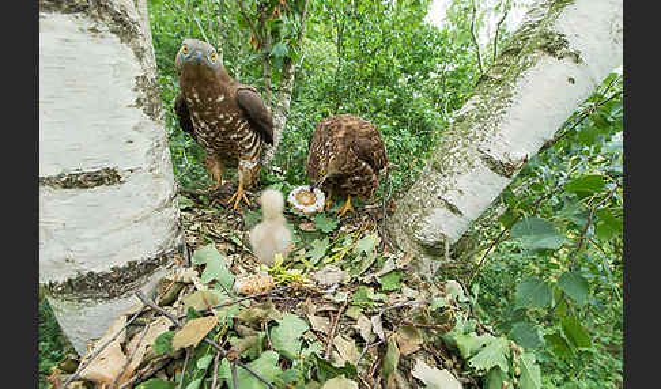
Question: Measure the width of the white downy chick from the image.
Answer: 0.07 m

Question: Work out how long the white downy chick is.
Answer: 0.15 m

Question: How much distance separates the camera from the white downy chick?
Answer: 0.67 m

